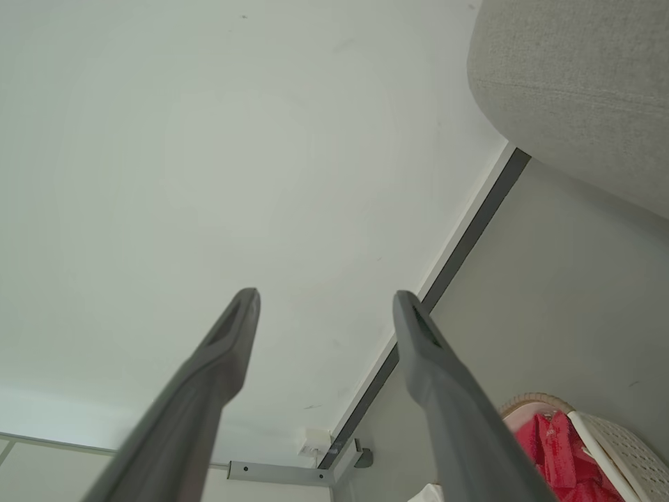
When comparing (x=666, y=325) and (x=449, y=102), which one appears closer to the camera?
(x=666, y=325)

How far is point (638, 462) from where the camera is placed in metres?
0.313

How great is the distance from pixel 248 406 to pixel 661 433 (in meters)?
0.936

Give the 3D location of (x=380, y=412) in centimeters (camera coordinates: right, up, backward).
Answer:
(13.5, -47.4, -96.9)

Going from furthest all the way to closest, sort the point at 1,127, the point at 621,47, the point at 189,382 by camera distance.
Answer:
the point at 1,127 → the point at 621,47 → the point at 189,382

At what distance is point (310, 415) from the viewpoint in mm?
1049

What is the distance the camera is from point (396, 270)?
81.4 cm

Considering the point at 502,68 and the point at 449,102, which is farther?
the point at 449,102

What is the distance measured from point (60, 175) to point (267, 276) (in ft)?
1.437

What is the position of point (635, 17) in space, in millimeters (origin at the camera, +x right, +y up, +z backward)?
(168, 131, -189)

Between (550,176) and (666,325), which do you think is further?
(550,176)

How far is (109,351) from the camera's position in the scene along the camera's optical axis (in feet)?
2.760

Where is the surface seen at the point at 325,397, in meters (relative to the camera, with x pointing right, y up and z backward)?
(-0.030, -0.445, -1.008)

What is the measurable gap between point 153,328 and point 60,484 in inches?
15.28

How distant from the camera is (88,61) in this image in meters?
0.553

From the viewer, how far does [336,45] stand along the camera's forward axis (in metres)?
0.584

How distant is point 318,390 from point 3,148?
2.964 feet

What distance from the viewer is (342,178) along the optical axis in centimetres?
69.4

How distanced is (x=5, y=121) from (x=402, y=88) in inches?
27.40

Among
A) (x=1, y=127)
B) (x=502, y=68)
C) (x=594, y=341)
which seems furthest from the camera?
(x=1, y=127)

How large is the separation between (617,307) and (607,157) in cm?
33.6

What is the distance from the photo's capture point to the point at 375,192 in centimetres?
71.7

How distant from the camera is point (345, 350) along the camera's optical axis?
36.36 inches
